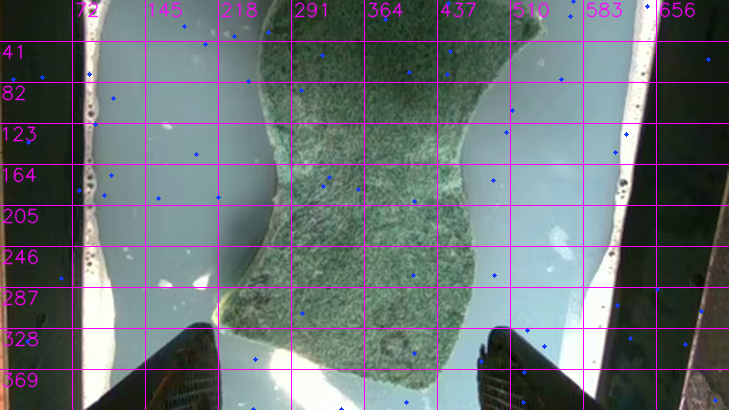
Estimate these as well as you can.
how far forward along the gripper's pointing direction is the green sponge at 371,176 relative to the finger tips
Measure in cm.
6.4
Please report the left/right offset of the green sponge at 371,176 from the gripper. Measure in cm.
right: 0.6
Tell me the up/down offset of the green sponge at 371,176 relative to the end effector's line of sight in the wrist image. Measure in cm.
up: 0.1
